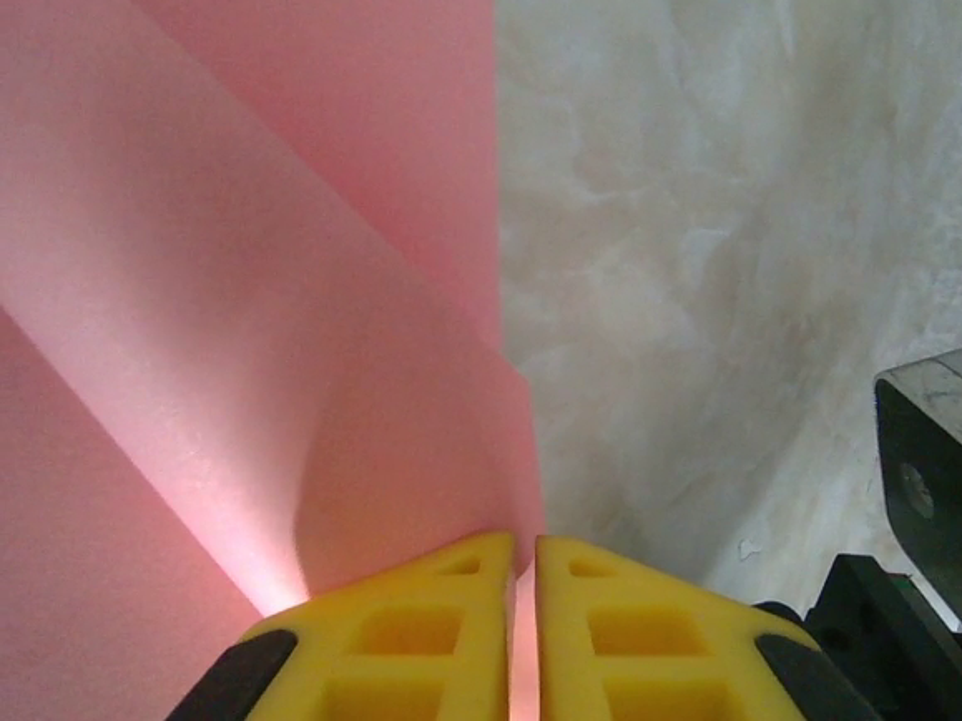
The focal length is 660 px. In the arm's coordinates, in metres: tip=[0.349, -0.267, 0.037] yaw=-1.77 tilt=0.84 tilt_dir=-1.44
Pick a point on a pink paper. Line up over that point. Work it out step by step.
Pink paper: at (323, 417)
Spot straight below the gripper: (474, 538)
Error right in the picture ≈ -0.023 m
Error up in the picture ≈ 0.025 m
Picture right, in the arm's axes = (cos(yaw), sin(yaw)) = (cos(-1.77), sin(-1.77)) = (-0.198, -0.980)
Picture up, in the arm's axes = (-sin(yaw), cos(yaw)) = (0.980, -0.198)
Move = error right × picture right + error up × picture up = -0.023 × (-0.198, -0.980) + 0.025 × (0.980, -0.198) = (0.029, 0.018) m
New position = tip + move = (0.349, -0.267) + (0.029, 0.018) = (0.378, -0.249) m
Distance to move = √(0.029² + 0.018²) = 0.034 m
Lined up already (within 0.02 m)? 0.034 ≥ 0.02, so no
